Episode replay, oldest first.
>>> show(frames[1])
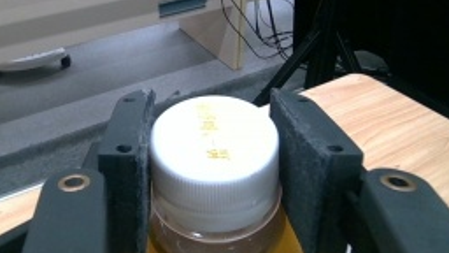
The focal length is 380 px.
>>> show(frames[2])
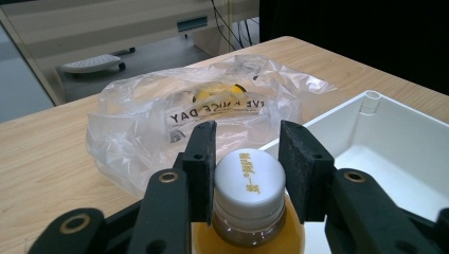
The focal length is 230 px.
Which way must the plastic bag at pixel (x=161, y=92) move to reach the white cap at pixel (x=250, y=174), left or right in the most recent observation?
right
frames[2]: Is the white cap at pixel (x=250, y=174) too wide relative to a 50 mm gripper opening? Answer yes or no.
no
